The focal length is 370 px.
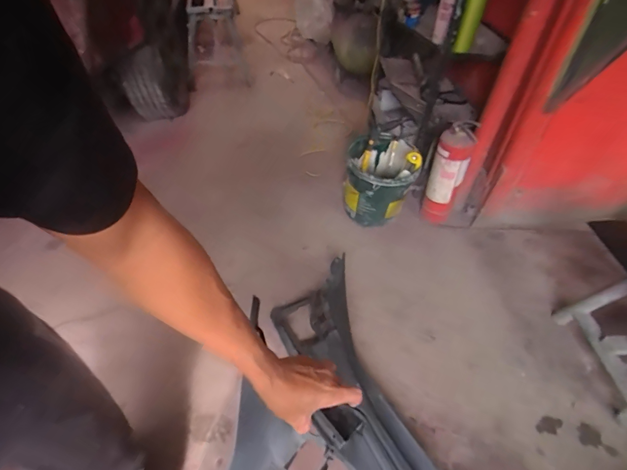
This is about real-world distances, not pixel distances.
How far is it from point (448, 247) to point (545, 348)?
1.623 feet

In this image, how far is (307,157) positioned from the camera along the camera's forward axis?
1.984 m

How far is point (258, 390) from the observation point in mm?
466

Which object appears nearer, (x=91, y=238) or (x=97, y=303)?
(x=91, y=238)

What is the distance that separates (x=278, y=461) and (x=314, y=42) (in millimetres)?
2667

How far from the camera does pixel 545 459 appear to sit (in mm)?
1056

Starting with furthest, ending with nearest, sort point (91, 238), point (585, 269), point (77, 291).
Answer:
point (585, 269) → point (77, 291) → point (91, 238)

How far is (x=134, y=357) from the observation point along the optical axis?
4.139 ft

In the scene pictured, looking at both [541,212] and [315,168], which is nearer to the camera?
[541,212]

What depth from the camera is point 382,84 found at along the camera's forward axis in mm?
1899

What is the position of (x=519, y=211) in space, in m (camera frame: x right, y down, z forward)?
(0.877, -0.098, 1.590)

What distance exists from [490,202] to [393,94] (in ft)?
2.277

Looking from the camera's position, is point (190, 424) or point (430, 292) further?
point (430, 292)

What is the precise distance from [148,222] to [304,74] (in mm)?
2511

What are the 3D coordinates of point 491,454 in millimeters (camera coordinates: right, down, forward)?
(503, 619, 1051)

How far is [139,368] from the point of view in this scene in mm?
1234

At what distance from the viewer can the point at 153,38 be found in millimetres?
1828

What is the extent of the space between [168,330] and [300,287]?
19.95 inches

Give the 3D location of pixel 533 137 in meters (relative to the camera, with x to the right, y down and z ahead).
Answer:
(0.863, -0.382, 1.460)

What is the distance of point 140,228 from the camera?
1.089ft

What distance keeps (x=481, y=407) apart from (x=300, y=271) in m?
0.777

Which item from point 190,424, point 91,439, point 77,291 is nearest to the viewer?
point 91,439

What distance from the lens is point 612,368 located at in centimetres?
116.3
